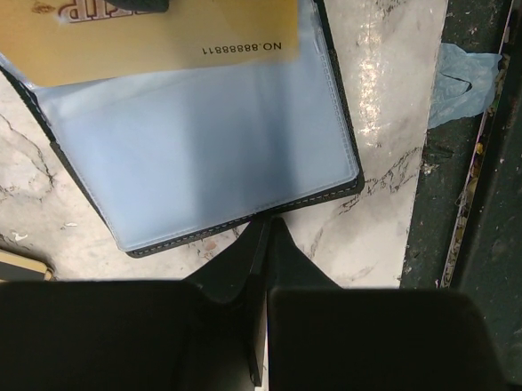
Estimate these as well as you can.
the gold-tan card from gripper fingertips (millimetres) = 85
